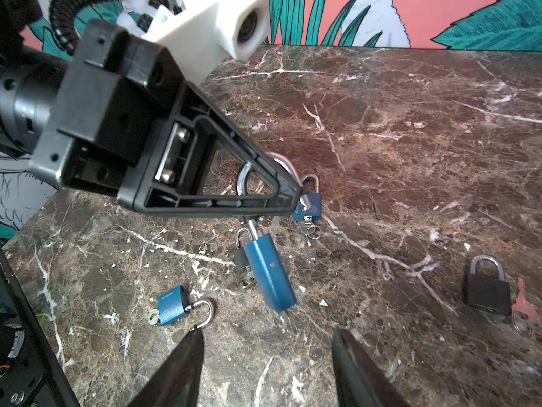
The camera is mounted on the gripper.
> Is the blue padlock at column 268, row 275 farther from the camera than point column 456, row 330?
[A] Yes
[B] No
[B] No
> Is the reddish key at column 521, row 306 nearer than 20 inches to the camera or not?
[A] No
[B] Yes
[B] Yes
> Determine whether point column 164, row 50 is located at a distance greater than 2.5 inches from the camera.
[A] Yes
[B] No
[A] Yes
> Work out how far point column 92, row 255 is from the camera's viewpoint.
[A] 15.5 inches
[B] 22.4 inches
[A] 15.5 inches
> Point column 231, row 357 vs the black padlock at column 487, row 288: is the first one farther from the camera?
[A] Yes
[B] No
[A] Yes
> How far back from the lens is point column 321, row 315?
[A] 16.2 inches
[B] 9.9 inches
[B] 9.9 inches
> What depth would a depth sensor at the camera report for point column 287, row 211?
[A] 4.9 inches
[B] 8.9 inches
[A] 4.9 inches
> depth of point column 44, row 168
[A] 0.7 inches
[B] 1.5 inches
[C] 3.2 inches
[C] 3.2 inches
